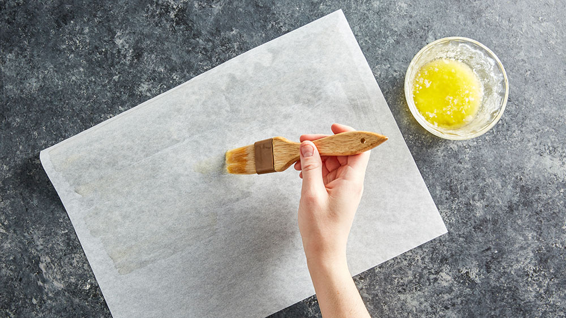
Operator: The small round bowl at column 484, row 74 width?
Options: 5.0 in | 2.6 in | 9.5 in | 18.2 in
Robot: 5.0 in
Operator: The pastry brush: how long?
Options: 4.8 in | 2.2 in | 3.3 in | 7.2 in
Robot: 7.2 in
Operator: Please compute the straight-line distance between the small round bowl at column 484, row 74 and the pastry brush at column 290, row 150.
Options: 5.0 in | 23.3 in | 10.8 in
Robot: 10.8 in
